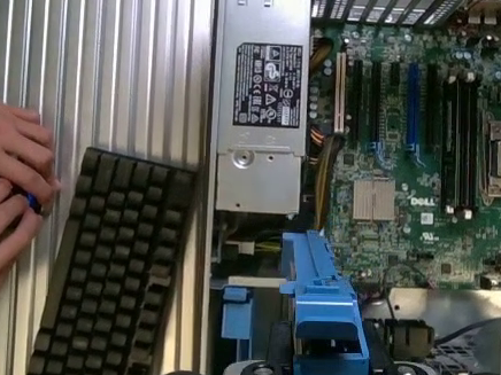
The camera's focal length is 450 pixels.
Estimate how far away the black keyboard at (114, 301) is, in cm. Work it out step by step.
Actual span: about 12.0 cm
Edge pixels: (51, 285), (162, 314)
Span in the image = sqrt((162 - 51)^2 + (314 - 285)^2) = 115 px
Distance from the camera = focal length * actual span / span in the image = 450 * 12.0 / 115 = 47.0 cm
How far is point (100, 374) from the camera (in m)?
0.467
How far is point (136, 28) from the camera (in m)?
0.526
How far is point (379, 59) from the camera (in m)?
0.505
